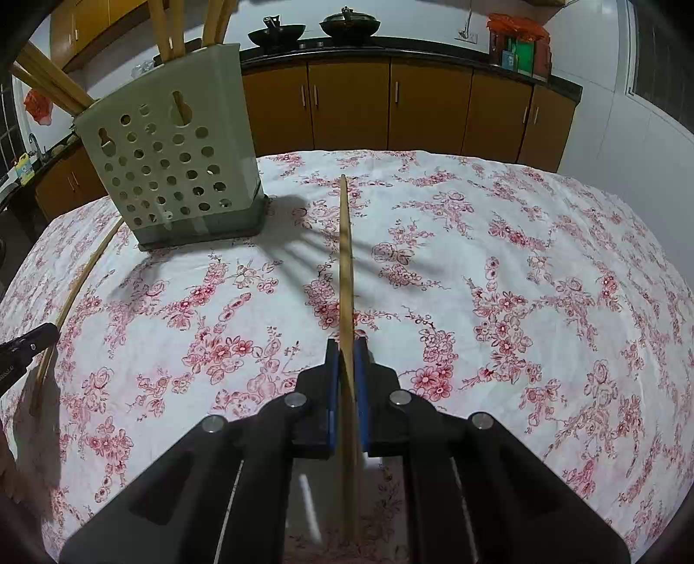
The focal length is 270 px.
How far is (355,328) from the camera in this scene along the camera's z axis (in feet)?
0.467

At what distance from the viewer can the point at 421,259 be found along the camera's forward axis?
0.176 m

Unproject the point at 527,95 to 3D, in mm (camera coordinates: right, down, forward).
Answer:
(978, -1010, 905)

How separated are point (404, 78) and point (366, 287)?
1.281m

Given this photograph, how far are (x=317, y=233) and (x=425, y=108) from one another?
1277 mm

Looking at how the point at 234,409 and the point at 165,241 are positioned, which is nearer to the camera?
the point at 234,409

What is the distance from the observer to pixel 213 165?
15.2 centimetres

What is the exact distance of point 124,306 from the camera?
15.4cm

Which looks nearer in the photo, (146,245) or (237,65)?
(237,65)

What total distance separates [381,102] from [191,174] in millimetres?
1241

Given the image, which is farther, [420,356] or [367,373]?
[420,356]

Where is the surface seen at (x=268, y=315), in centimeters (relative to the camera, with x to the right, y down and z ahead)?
(-4.4, 1.9, 14.9)

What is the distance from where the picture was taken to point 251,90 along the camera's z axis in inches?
38.58

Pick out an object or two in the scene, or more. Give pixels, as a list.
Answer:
- white wall (630, 142)

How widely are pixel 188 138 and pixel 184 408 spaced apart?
16.0 cm

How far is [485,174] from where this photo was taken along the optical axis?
0.269 meters

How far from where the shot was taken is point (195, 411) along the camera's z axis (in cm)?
11.0

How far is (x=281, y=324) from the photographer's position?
14.5 cm
